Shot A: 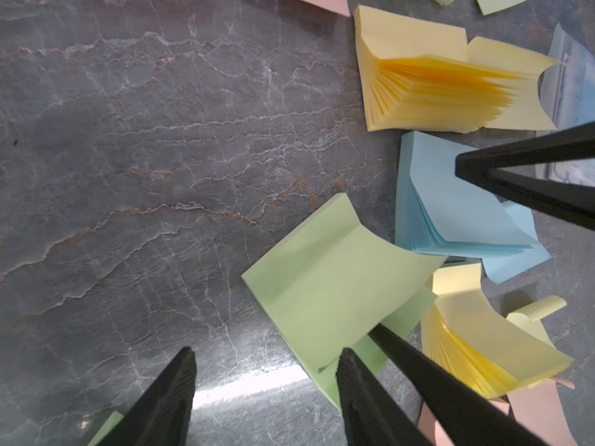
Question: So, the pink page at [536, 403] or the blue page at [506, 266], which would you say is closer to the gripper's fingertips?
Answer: the blue page

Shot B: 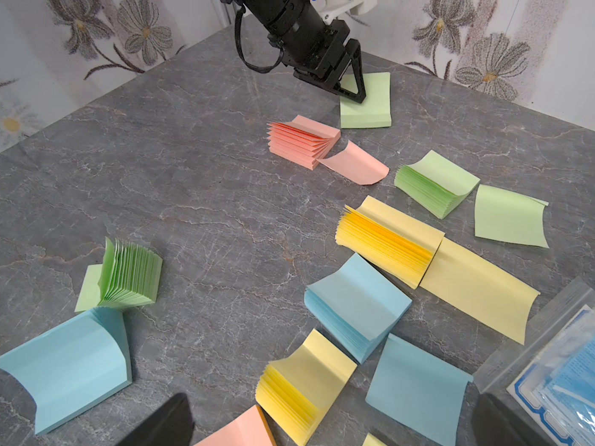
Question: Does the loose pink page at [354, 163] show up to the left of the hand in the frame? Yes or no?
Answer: no

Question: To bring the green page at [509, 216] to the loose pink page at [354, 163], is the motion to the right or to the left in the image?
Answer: left

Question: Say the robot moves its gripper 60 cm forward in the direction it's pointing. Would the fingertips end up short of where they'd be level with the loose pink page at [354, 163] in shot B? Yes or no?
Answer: no

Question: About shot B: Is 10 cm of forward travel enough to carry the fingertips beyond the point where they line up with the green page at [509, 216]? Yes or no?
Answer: no

